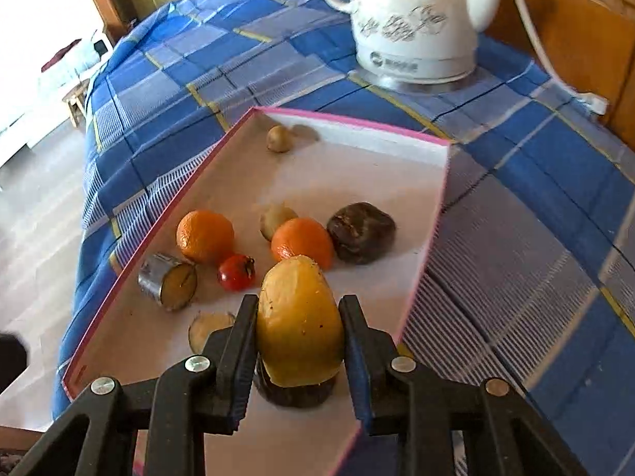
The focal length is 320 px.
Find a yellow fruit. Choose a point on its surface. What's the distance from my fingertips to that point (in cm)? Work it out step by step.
Where the fingertips would meet: at (302, 306), depth: about 12.9 cm
Yellow fruit: at (299, 318), depth: about 9.9 cm
Forward = object depth - fingertip depth = 9.9 - 12.9 = -3.0 cm
Right of the fingertips: about -0.1 cm
Down from the fingertips: about -0.4 cm
Distance = sqrt(forward^2 + right^2 + down^2) = sqrt((-3.0)^2 + (-0.1)^2 + (-0.4)^2) = 3.0 cm
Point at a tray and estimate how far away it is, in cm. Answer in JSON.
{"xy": [287, 451], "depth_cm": 14.9}
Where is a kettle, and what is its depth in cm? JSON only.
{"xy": [413, 5], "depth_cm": 23.8}
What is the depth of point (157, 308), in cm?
21.9
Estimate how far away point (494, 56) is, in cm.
33.9
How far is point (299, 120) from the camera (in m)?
0.28
